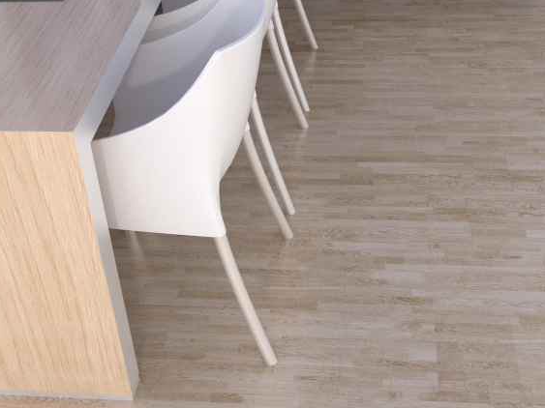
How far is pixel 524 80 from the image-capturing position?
3062mm

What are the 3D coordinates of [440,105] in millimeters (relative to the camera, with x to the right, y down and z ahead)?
(576, -335, 2951)

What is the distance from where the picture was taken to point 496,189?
8.33ft

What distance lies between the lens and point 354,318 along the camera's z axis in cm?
213

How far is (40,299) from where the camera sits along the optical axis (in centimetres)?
178

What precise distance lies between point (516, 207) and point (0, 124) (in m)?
1.51

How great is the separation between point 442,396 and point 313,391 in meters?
0.29

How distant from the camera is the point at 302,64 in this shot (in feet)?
10.7

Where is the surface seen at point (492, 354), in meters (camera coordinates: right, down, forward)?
(0.52, 0.35, 2.01)

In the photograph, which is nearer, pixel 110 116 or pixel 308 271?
pixel 308 271

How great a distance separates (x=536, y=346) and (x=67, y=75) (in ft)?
4.04

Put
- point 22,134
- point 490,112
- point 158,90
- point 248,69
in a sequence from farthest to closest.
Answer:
point 490,112 > point 158,90 > point 248,69 > point 22,134

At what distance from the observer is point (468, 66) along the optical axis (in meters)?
3.17

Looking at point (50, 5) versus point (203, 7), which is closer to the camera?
point (50, 5)

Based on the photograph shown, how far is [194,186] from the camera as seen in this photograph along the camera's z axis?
5.79ft

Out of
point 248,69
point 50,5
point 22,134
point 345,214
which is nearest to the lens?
point 22,134

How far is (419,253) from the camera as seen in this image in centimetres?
232

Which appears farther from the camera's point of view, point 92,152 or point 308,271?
point 308,271

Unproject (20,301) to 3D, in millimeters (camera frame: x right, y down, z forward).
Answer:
(-527, 204, 1792)

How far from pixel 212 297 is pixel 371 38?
1.58m

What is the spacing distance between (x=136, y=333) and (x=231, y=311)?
0.25 m

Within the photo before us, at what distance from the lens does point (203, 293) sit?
7.33 feet

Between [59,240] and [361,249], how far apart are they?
3.09 ft
